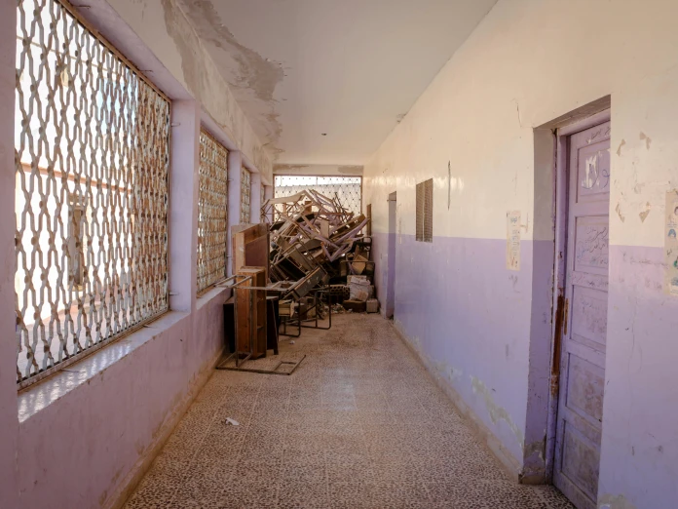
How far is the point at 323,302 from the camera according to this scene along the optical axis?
8.75m

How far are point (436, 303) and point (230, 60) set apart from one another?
10.00 ft

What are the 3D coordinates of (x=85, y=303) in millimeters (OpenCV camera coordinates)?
(-1357, 263, 2462)

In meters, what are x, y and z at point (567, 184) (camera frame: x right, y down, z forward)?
(1.28, -0.39, 2.60)

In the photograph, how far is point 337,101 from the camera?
567cm

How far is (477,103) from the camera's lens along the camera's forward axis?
11.4 feet

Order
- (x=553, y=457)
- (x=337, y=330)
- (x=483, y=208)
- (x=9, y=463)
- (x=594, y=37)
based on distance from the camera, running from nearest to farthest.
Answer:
1. (x=9, y=463)
2. (x=594, y=37)
3. (x=553, y=457)
4. (x=483, y=208)
5. (x=337, y=330)

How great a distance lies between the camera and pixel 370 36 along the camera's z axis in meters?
3.70

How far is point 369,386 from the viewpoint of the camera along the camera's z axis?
174 inches

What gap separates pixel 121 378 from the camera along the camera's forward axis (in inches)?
94.9

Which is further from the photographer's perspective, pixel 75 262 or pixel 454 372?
pixel 454 372

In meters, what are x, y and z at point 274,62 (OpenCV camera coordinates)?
(-0.61, -1.81, 4.38)

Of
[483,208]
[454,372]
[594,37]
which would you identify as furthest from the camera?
[454,372]

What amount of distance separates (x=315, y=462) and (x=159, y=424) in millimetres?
1067

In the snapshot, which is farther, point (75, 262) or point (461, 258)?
point (461, 258)

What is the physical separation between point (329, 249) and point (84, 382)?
7.19 m

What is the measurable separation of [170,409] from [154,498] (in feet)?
3.00

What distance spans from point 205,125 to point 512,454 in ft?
12.7

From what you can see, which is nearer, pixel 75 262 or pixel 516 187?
pixel 75 262

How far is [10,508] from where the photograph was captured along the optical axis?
1.49m

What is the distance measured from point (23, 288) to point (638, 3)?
104 inches

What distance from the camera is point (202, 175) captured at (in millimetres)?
4733

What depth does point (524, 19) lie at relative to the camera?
2710 millimetres
